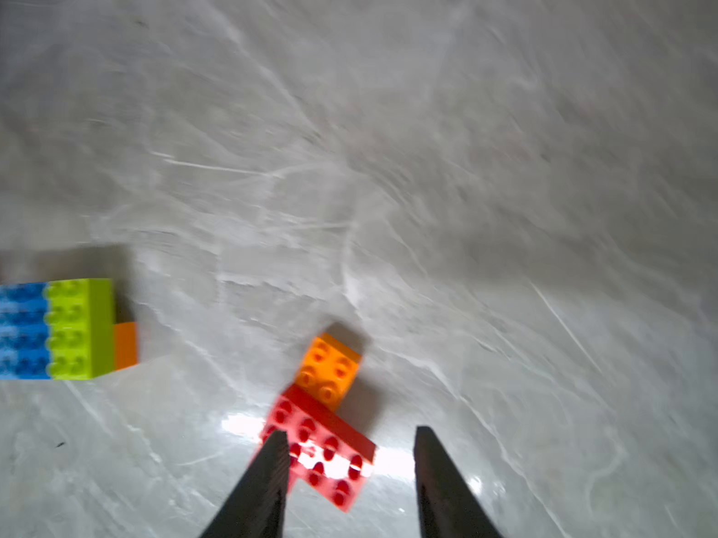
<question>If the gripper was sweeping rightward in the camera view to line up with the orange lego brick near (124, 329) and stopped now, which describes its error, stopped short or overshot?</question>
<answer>overshot</answer>
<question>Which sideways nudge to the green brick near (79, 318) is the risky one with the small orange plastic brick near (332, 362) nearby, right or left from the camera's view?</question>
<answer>right</answer>
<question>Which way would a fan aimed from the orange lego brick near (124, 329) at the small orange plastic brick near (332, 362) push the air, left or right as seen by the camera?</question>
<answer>right</answer>
